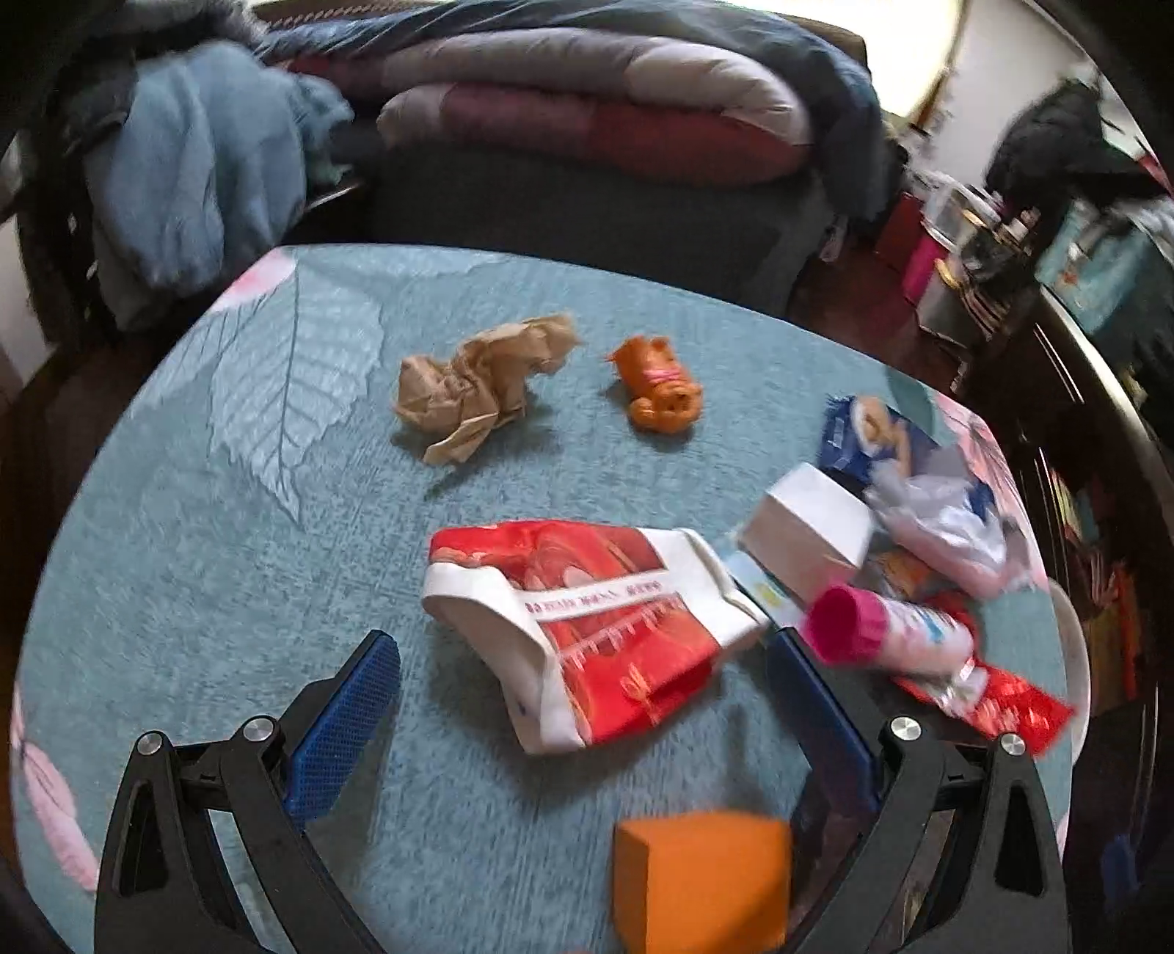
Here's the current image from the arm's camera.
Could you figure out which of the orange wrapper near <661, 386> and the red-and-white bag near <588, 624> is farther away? The orange wrapper
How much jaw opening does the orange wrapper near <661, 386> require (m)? Approx. 0.027 m
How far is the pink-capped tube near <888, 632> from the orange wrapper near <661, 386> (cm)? Approx. 11.8 cm
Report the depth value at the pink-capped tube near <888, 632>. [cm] Approx. 10.0 cm
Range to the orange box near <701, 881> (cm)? Approx. 6.7 cm
